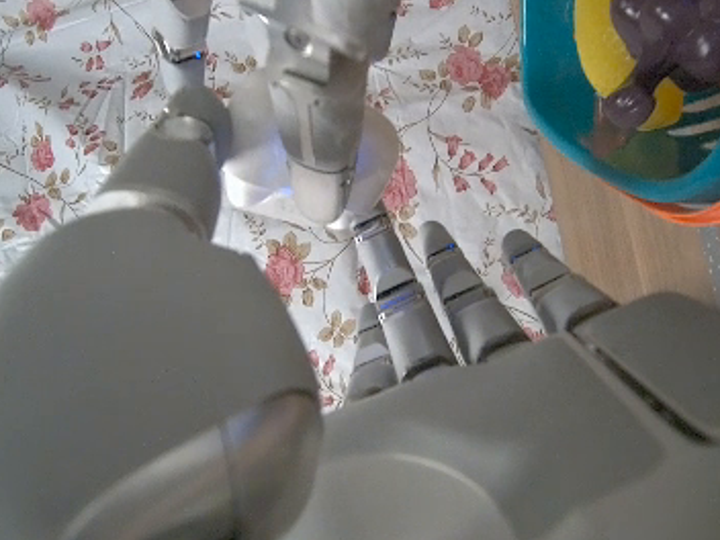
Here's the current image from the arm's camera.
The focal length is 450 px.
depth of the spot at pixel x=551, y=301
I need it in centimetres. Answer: About 11.4 cm.
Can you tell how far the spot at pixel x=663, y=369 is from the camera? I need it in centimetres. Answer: About 6.4 cm.
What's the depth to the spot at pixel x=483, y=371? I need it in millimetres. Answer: About 75 mm.
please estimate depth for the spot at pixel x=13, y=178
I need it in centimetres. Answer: About 72.4 cm.
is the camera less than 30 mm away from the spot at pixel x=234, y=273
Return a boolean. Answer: False
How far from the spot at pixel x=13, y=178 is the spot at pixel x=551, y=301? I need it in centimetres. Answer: About 86.1 cm.
